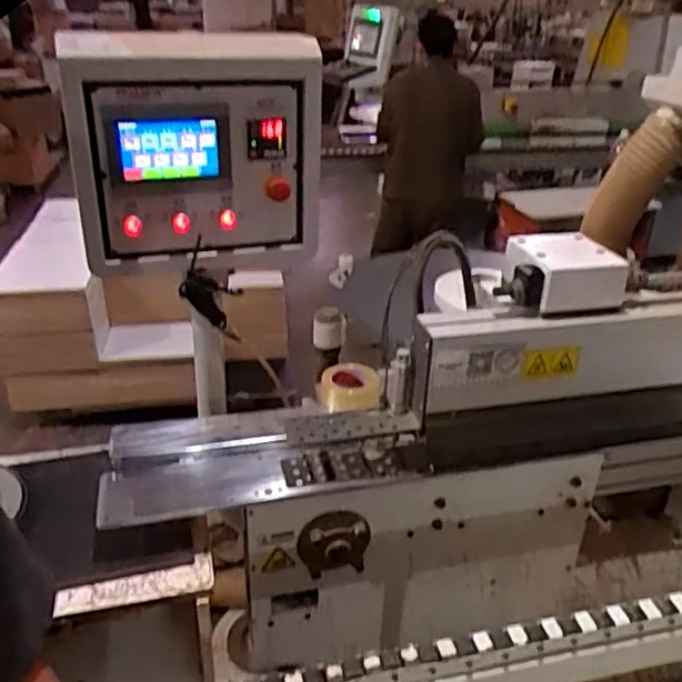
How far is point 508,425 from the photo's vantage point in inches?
46.69

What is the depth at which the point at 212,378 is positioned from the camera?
4.619 ft

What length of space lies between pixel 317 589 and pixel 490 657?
46.6 centimetres

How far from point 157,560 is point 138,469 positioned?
7.22 inches

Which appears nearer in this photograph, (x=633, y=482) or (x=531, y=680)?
(x=531, y=680)

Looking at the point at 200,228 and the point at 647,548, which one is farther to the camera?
the point at 647,548

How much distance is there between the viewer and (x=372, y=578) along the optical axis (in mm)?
1266

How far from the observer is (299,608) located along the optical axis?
128.8cm

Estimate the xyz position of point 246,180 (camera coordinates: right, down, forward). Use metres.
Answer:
(-0.179, -0.303, 1.270)

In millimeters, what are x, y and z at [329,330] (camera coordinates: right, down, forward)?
(-33, -30, 1892)

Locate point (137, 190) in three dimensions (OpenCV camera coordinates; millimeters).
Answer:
(-359, -265, 1185)

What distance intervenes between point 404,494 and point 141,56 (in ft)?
2.856

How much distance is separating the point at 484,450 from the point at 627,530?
0.527 m

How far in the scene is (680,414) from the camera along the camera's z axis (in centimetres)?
125.8

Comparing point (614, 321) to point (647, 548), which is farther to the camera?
point (647, 548)

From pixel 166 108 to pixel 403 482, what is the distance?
0.771 metres

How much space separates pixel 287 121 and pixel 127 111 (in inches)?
11.05

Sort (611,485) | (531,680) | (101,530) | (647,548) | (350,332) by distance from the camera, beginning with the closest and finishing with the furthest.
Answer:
(531,680) → (101,530) → (611,485) → (647,548) → (350,332)

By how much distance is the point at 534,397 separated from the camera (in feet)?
3.857

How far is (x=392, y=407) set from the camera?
1201 mm

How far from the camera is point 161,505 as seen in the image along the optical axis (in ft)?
3.669

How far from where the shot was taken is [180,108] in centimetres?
116.4

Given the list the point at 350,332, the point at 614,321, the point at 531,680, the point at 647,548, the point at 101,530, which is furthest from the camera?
the point at 350,332
